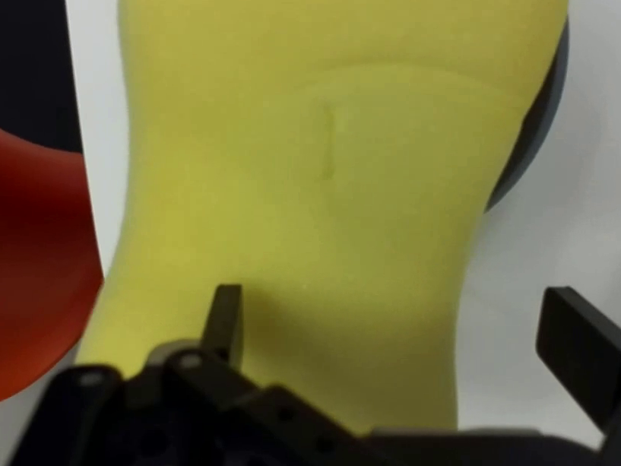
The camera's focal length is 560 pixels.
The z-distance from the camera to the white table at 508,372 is 34.1cm.
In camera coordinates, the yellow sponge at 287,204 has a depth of 15.9cm.
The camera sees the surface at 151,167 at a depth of 16.2cm.
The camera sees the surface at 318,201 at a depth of 15.9cm.
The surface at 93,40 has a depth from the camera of 30.7cm.
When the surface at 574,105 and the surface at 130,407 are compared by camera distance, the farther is the surface at 574,105.
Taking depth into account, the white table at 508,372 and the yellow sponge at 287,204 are 24.0cm apart.
